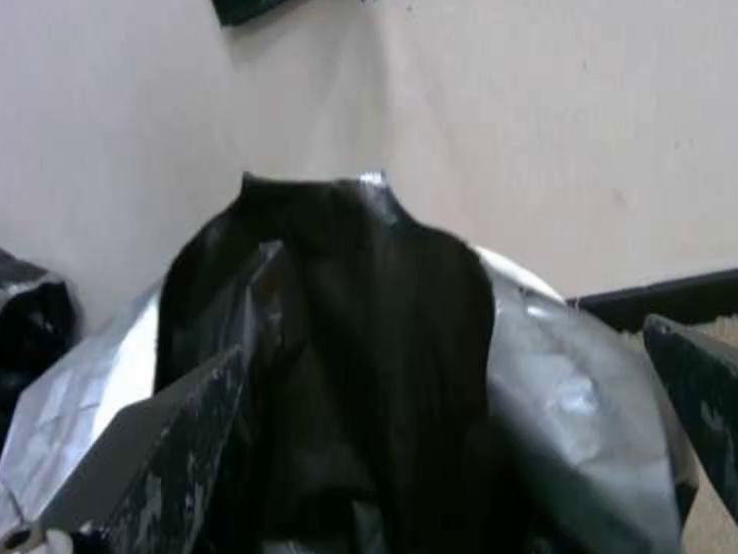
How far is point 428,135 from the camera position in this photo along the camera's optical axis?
54.9cm

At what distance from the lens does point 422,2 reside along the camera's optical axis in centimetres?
48.0

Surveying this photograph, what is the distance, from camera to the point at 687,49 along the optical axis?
45.8 cm

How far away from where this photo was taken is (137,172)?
63.6 cm

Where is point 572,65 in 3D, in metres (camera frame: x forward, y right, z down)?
(0.485, 0.204, -0.159)

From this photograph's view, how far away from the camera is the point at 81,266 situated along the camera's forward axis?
738 mm

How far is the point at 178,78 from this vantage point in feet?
1.835

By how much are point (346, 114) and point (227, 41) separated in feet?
0.435

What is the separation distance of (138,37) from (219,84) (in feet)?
0.286

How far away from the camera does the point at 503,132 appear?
53.3 cm

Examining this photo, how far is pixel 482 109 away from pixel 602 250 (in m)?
0.208

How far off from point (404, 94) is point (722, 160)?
13.69 inches

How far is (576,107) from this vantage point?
0.505 meters

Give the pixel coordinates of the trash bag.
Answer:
[365,356]

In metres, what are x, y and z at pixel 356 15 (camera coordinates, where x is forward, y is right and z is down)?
(0.496, -0.012, -0.193)
